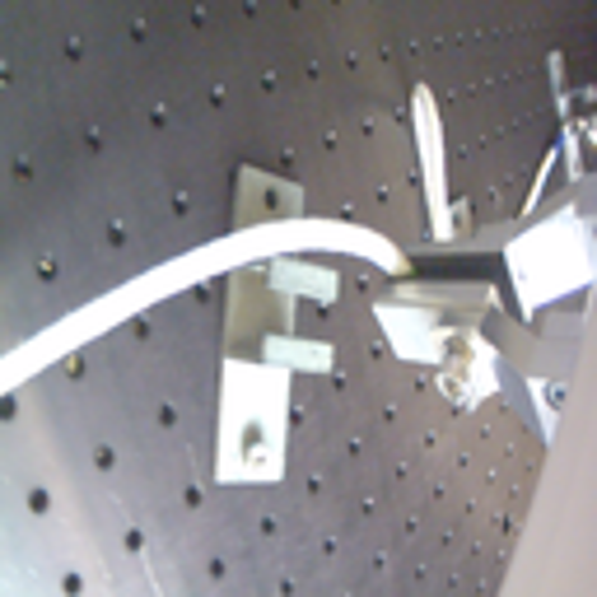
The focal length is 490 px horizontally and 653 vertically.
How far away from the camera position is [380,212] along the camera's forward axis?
8.95 inches

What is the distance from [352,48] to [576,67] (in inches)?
12.23

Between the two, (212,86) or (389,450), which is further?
(389,450)

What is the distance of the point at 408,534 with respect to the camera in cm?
23.8

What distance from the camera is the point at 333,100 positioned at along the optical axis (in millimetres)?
212

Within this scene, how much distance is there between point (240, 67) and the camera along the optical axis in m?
0.183

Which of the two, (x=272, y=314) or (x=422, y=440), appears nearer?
(x=272, y=314)

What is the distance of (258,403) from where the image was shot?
0.183 m

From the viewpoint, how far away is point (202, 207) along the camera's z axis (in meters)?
0.173

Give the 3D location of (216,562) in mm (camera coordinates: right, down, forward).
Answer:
(-30, 77, 177)

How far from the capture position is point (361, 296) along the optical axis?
8.63 inches

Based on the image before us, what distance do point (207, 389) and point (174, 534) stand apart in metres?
0.041

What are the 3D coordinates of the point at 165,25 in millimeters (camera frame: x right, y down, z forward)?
(-47, -74, 165)

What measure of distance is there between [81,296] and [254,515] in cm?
9.1

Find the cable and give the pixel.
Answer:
[202,263]

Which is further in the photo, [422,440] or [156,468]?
[422,440]

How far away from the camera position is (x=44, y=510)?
0.456 ft

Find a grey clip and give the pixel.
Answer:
(258, 328)

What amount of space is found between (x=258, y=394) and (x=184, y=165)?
0.227 feet
